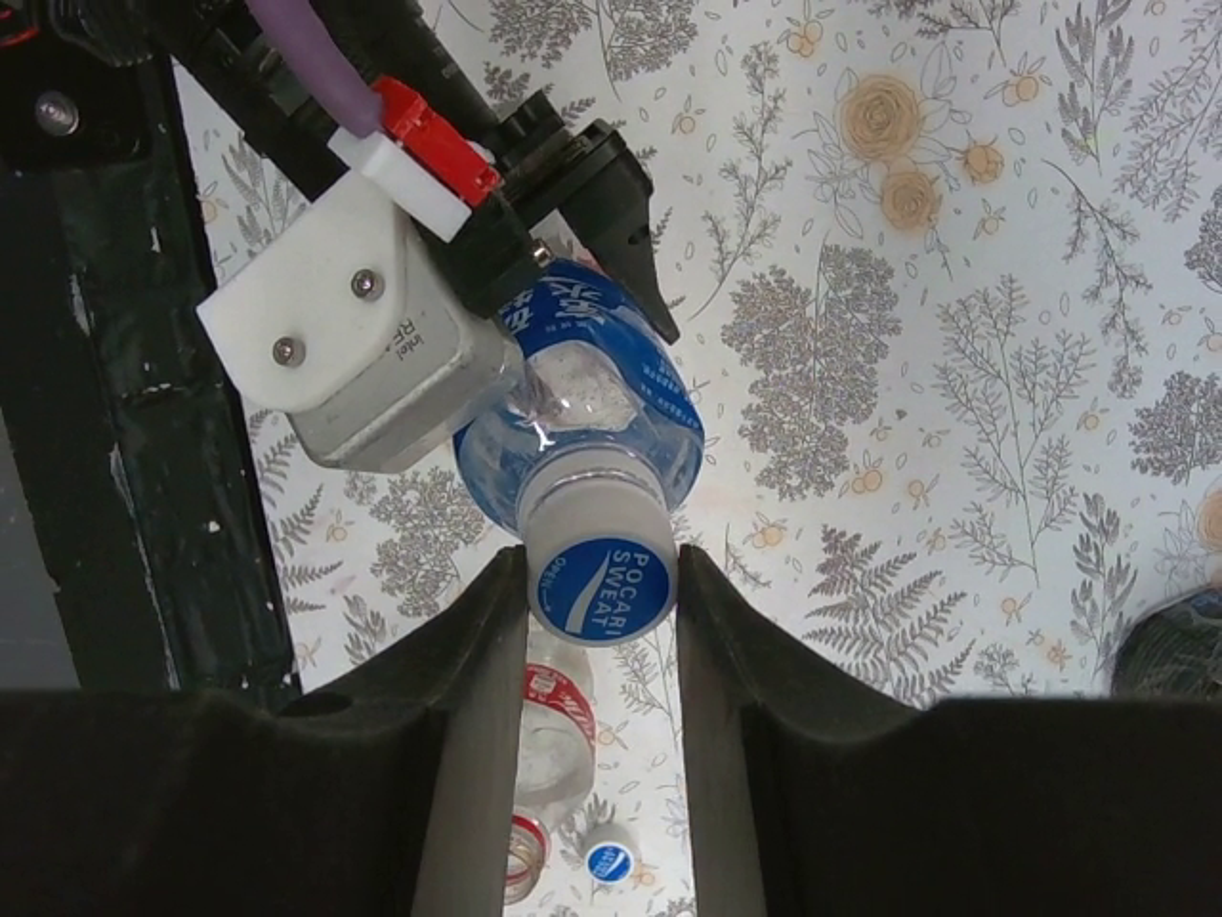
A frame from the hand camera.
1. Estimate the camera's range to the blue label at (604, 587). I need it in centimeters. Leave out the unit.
13.6
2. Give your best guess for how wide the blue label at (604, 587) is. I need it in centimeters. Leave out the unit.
2.4
